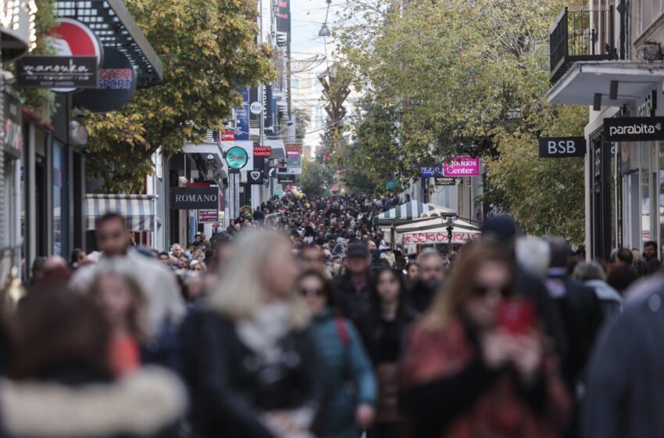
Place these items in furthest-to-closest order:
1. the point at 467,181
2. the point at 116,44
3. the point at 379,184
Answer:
the point at 467,181, the point at 379,184, the point at 116,44

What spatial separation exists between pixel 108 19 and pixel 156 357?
38.7ft

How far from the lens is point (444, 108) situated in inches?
1398

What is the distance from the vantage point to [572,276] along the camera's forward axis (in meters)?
10.8

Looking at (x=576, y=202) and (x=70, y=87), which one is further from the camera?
(x=576, y=202)

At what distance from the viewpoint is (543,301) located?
6254 millimetres

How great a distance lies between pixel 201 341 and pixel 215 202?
110 ft

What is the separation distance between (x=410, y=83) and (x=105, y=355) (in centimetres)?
3209

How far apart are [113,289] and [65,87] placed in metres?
10.0

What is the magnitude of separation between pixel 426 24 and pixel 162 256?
16.4m

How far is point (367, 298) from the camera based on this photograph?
29.6 feet

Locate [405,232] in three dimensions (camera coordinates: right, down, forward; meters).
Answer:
(1.76, 0.33, 30.78)

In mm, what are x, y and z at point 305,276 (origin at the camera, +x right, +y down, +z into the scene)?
(-158, 338, 7574)

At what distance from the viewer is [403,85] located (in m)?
35.6

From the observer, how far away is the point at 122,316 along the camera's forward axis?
5.70 meters

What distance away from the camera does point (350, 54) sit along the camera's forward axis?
121ft

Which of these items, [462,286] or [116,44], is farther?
[116,44]

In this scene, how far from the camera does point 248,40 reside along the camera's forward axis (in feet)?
92.7

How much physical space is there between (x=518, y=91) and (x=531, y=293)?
28.7 meters

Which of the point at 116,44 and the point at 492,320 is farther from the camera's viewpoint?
the point at 116,44

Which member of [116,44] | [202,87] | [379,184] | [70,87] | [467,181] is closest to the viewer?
[70,87]

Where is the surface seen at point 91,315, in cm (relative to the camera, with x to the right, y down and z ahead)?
(-75, 30, 402)

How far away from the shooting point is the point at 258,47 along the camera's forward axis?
93.8 feet
